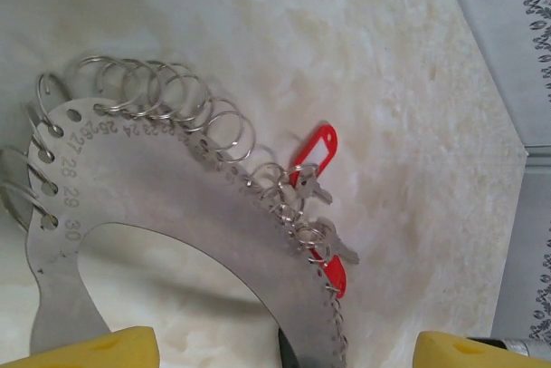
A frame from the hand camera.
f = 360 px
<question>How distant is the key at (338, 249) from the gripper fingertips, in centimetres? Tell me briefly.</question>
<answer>About 15.1 cm.</answer>
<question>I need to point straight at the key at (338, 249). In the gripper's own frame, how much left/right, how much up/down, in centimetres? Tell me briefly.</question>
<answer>Move 3.5 cm right and 5.3 cm down.</answer>
